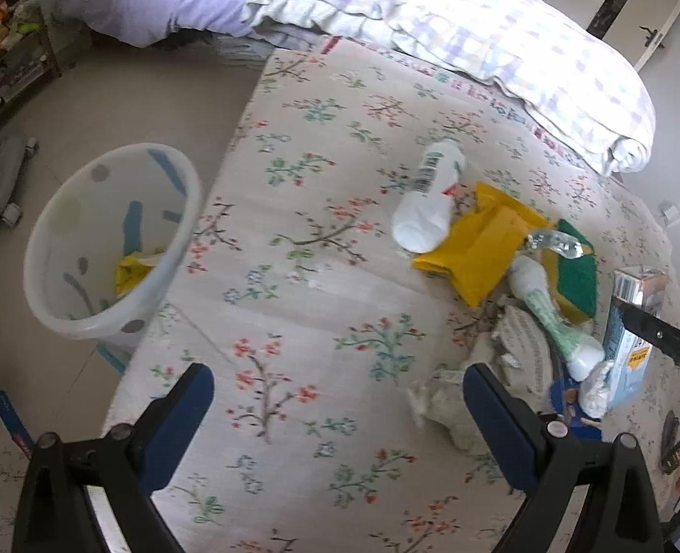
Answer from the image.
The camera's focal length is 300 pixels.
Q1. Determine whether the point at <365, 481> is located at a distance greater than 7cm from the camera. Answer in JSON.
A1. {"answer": true}

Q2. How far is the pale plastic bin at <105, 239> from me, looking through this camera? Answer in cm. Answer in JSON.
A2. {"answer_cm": 26.8}

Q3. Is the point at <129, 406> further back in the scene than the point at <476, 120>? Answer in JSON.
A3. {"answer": false}

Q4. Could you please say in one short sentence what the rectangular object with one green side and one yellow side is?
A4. It is a kitchen sponge.

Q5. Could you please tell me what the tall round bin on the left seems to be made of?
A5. Translucent plastic

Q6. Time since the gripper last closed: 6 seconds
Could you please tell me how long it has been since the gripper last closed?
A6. It has been 6 seconds since the gripper last closed.

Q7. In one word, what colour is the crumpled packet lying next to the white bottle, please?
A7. Yellow

